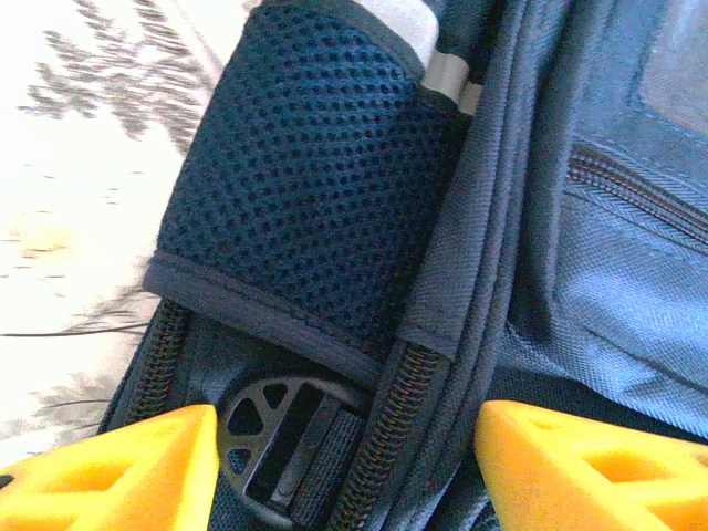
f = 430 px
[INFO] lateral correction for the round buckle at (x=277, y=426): left
